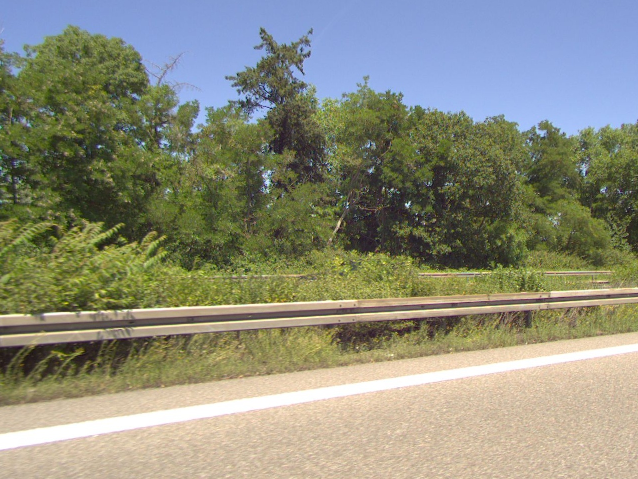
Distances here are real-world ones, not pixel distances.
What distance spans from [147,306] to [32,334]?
1115 mm

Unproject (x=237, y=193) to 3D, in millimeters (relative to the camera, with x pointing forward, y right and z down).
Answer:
(35324, -5678, -3086)

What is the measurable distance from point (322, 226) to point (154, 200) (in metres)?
13.1

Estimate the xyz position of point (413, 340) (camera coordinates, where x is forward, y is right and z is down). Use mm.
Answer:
(6945, 1356, 1386)

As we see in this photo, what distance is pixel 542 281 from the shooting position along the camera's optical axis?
9.62 meters

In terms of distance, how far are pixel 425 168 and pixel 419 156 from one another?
130 cm

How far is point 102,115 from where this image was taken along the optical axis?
29.4 meters

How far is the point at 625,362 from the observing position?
608cm

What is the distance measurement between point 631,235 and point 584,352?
5628 centimetres

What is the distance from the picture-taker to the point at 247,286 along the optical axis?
6.82 meters

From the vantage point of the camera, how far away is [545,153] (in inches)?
1996

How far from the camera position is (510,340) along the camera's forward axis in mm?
7448

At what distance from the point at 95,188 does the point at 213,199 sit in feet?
23.5

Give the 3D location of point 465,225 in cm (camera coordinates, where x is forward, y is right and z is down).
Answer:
(4423, 1345, -122)

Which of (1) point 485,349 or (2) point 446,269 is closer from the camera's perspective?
(1) point 485,349

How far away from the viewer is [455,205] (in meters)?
42.8

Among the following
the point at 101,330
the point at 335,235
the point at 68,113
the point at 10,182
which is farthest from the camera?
the point at 335,235

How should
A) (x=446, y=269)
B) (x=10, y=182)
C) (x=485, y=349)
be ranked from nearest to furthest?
(x=485, y=349) → (x=446, y=269) → (x=10, y=182)

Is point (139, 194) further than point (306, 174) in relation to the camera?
No

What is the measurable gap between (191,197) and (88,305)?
27726mm

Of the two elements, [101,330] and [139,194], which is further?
[139,194]

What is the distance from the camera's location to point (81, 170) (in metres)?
29.0

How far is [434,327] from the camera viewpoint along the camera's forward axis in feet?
26.8
